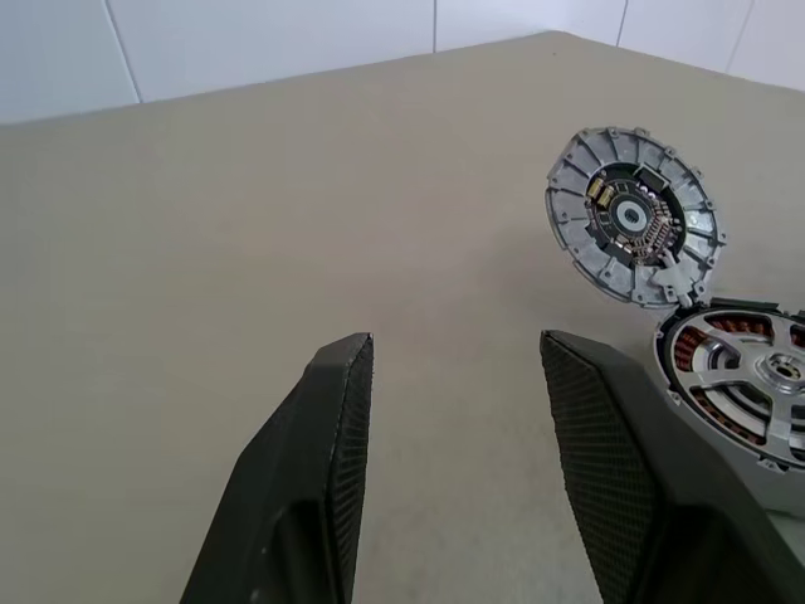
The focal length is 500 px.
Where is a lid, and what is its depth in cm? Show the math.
Position in the image: (633, 217)
Edge pixels: (556, 164), (712, 268)
Span in the image = √((712 - 556)² + (268 - 164)²) = 187 px
True span ≈ 8.6 cm
Depth = focal length · true span / span in the image = 500 · 8.6 / 187 = 23.0 cm
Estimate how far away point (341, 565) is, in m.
0.07
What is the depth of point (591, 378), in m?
0.08
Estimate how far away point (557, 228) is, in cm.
20.5
